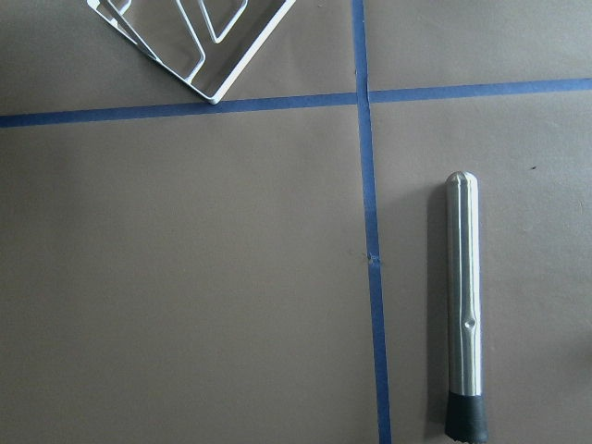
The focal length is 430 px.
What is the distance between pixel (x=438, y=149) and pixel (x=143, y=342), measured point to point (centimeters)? 29.1 centimetres
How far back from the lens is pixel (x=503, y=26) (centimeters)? 35.7 centimetres
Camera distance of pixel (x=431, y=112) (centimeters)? 35.6 centimetres
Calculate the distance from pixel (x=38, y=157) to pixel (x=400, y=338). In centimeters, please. 33.4 centimetres
